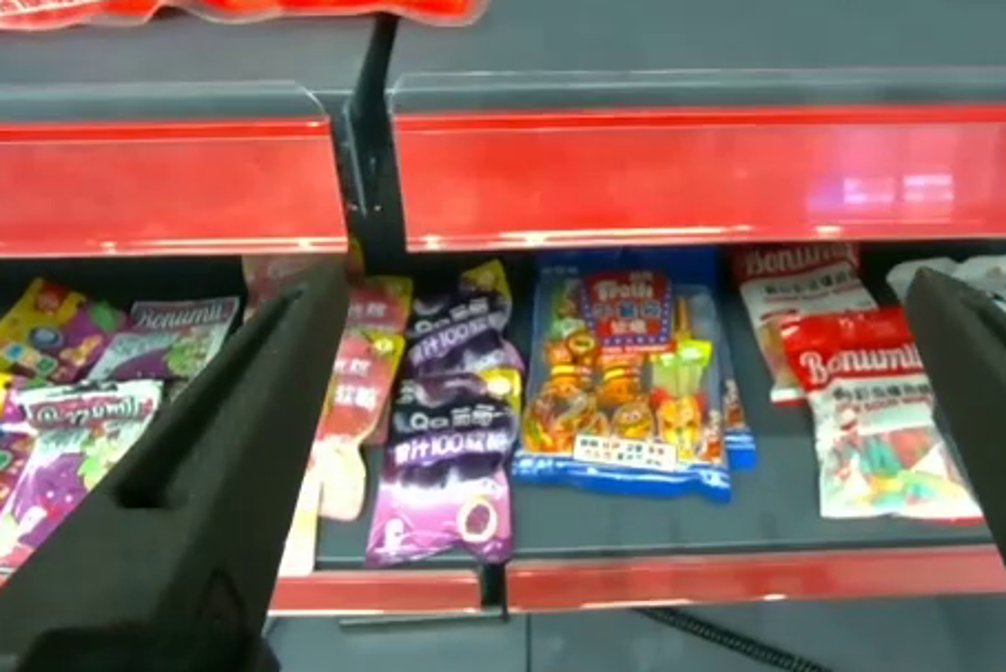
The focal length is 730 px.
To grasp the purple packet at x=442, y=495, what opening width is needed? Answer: Something like 0.089 meters.
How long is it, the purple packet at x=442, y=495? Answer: It comes to about 0.132 meters.
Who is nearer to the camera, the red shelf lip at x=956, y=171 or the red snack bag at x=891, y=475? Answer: The red shelf lip.
